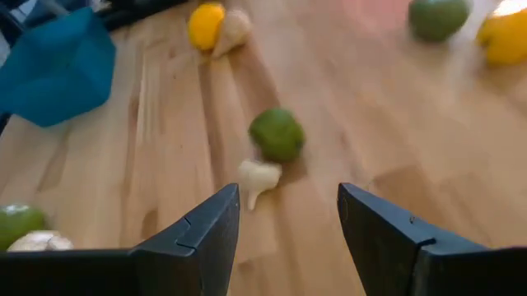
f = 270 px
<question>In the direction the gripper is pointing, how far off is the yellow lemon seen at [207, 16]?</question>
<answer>11.9 inches</answer>
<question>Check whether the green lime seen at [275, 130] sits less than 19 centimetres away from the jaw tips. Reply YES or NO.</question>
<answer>YES</answer>
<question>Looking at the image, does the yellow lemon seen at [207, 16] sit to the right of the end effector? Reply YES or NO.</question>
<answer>NO</answer>
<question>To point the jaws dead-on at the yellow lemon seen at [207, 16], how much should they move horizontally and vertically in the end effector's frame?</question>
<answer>3.7 inches to the left, then 3.9 inches up</answer>
